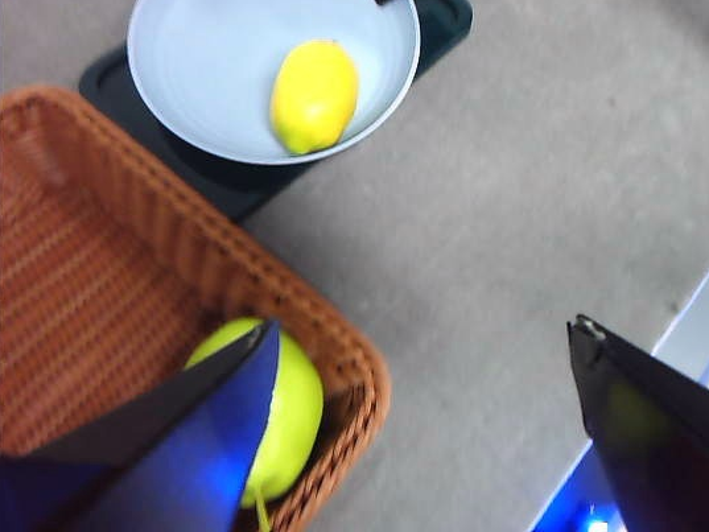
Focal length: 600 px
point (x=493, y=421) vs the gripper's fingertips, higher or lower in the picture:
lower
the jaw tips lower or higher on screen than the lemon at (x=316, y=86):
lower
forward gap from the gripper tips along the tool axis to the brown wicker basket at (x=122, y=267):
23 cm
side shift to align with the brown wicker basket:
19 cm left
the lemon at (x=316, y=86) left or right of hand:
left
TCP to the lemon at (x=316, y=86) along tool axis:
29 cm
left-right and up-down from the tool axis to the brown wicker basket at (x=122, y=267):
19 cm left / 9 cm down
